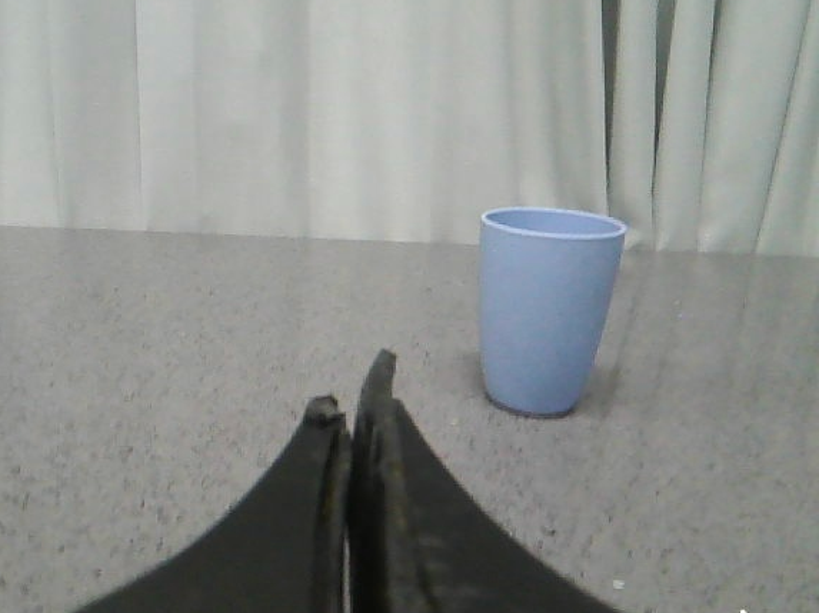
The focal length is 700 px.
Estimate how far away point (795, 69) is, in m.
0.754
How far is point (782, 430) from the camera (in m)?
0.393
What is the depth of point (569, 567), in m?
0.275
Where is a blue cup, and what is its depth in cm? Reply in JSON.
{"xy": [551, 259], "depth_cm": 35.8}
